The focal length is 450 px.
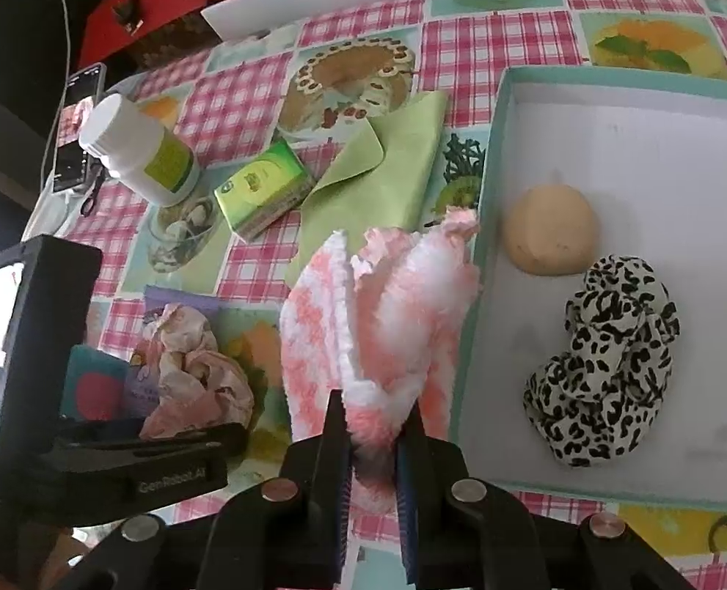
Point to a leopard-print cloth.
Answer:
(609,346)

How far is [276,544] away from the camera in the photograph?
0.068m

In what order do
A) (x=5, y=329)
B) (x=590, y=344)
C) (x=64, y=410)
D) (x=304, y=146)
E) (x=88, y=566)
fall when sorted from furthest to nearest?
(x=304, y=146) > (x=64, y=410) > (x=590, y=344) > (x=5, y=329) > (x=88, y=566)

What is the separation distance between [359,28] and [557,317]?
30.2 cm

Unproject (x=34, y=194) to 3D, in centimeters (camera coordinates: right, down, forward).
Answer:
(-75.3, -22.4, 81.2)

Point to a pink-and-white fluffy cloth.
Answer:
(380, 310)

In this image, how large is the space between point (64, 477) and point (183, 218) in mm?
273

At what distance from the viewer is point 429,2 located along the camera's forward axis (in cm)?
33.0

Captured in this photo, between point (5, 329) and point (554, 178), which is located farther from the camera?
point (554, 178)

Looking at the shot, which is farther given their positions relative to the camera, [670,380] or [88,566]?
[670,380]

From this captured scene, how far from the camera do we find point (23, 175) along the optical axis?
0.773 m

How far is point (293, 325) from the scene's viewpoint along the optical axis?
15.6cm

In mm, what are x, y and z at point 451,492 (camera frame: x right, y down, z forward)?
(16, 36, 75)

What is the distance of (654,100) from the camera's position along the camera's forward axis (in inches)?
8.46

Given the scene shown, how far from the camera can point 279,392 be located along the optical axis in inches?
9.78

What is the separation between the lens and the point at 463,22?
0.307 meters

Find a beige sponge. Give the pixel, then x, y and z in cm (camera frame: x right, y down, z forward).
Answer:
(553, 229), at (9.2, -3.2, 20.3)

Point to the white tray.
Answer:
(725, 111)

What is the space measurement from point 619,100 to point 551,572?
0.873 ft

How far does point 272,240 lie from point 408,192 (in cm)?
9.6

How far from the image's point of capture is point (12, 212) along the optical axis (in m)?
0.635
